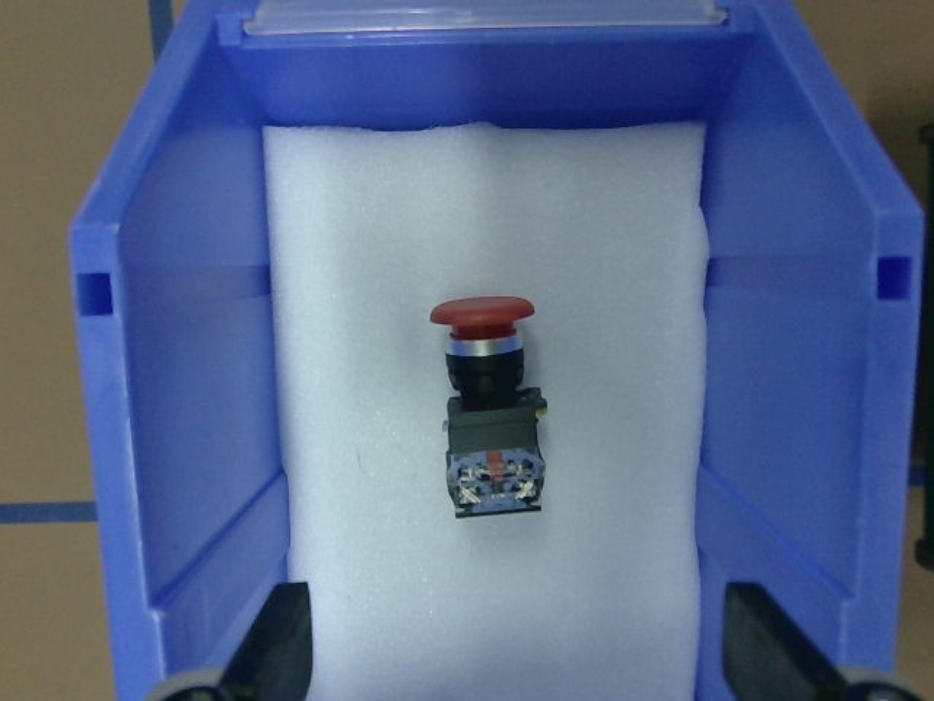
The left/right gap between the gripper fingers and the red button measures 10 mm to the left.
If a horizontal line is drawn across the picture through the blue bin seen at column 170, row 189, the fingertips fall below it.
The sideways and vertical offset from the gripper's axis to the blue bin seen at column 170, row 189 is 96 mm to the left and 100 mm up.
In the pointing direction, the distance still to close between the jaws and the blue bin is 37 mm.
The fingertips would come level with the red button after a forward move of 85 mm.
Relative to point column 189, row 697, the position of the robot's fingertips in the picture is higher.
